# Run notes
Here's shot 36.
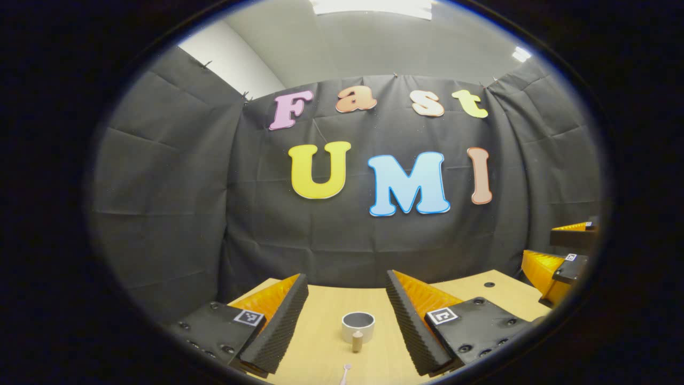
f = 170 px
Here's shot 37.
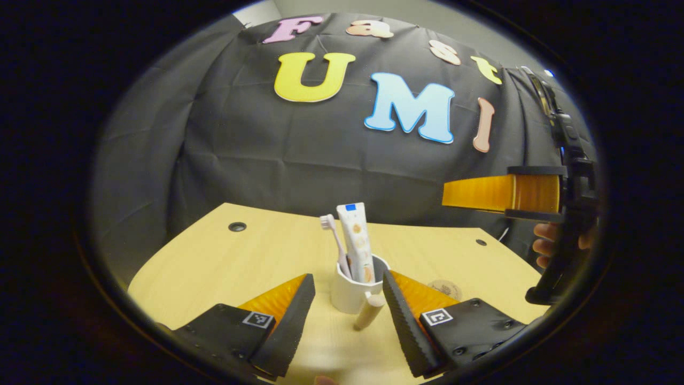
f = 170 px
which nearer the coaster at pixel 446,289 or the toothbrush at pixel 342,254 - the toothbrush
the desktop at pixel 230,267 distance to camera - 28 cm
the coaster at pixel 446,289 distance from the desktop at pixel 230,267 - 49 cm
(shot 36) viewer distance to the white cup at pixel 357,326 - 37 cm
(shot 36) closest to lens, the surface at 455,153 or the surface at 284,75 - the surface at 455,153
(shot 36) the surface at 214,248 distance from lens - 81 cm
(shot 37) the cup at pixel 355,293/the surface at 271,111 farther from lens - the surface at 271,111
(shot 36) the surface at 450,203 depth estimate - 71 cm
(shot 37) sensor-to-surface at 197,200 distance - 66 cm
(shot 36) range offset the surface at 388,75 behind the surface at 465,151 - 16 cm
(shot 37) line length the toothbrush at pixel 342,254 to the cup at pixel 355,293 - 7 cm
